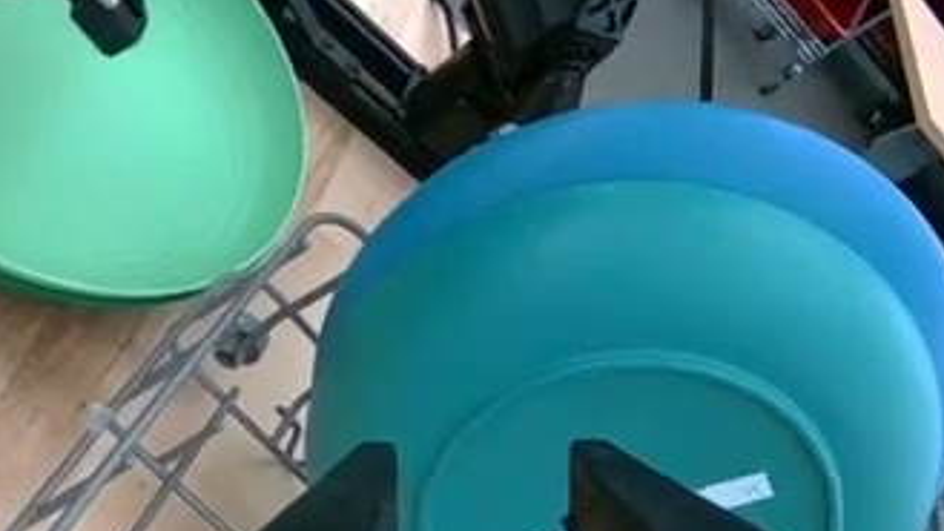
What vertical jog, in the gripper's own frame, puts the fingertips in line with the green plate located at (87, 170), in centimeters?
down: 3.7
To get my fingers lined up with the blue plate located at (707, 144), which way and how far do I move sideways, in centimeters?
right: 9.6
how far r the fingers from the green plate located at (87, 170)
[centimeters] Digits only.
37.0
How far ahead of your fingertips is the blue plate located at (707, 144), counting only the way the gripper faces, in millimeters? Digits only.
218
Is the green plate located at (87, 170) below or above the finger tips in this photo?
above
